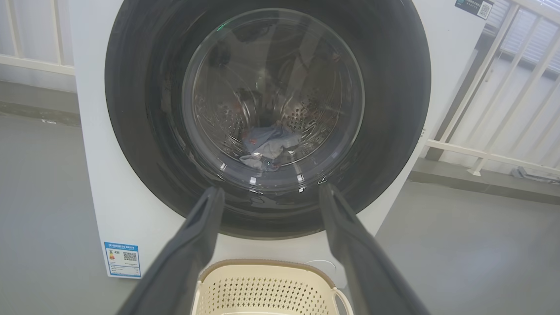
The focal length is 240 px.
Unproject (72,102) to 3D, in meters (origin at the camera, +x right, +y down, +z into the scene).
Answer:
(-0.898, -0.238, 0.998)

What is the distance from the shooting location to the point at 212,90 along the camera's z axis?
39.6cm

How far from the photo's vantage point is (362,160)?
1.364ft

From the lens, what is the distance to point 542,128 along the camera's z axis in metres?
1.311

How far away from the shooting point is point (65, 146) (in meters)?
0.895

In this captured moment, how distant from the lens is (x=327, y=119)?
0.447 m

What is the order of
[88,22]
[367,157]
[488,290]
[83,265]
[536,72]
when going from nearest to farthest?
[88,22]
[367,157]
[83,265]
[488,290]
[536,72]

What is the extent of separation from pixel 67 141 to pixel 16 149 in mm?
158

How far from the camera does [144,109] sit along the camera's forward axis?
335mm

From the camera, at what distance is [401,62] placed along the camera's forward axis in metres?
0.332

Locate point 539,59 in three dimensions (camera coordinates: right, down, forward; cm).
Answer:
(134.0, -50.6, 115.1)

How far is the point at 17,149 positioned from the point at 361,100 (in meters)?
1.175

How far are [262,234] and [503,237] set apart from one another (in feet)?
3.916

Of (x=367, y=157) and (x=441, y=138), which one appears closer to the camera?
(x=367, y=157)

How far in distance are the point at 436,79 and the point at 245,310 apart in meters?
0.602

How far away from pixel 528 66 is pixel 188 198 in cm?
172.7

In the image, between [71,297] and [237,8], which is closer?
[237,8]

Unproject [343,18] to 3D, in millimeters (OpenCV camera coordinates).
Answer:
(84, -183, 306)

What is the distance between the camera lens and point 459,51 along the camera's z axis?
1.211 feet

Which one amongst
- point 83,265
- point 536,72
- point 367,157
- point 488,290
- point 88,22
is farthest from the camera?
point 536,72

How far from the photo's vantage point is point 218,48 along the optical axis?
1.148 ft

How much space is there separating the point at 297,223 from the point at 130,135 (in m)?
0.307

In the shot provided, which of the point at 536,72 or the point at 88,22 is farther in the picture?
the point at 536,72
